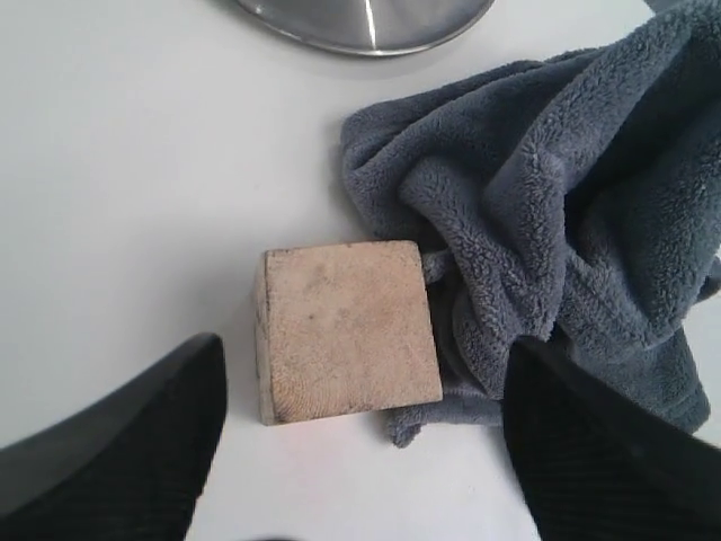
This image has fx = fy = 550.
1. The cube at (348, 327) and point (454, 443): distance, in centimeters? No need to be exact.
13
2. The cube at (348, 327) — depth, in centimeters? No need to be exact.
26
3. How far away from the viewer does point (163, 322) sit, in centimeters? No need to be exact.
31
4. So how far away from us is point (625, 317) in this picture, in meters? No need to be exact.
0.28
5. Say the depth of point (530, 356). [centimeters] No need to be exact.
11
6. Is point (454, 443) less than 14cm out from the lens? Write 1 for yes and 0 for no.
0
